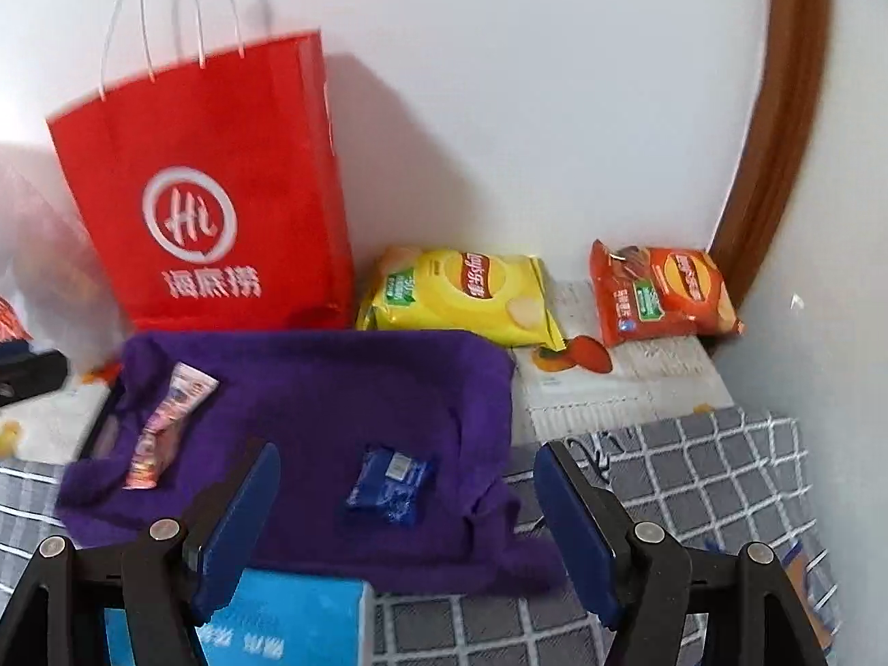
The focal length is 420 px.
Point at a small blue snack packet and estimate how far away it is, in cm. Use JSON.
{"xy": [391, 482], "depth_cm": 27.0}
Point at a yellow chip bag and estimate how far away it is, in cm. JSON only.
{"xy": [467, 296], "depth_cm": 38.2}
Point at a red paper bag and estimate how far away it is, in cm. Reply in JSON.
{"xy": [214, 200], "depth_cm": 27.6}
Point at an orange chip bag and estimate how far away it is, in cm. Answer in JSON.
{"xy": [660, 296], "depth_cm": 38.4}
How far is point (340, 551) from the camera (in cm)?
24.7
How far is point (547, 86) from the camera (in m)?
0.318
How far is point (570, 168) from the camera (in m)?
0.378
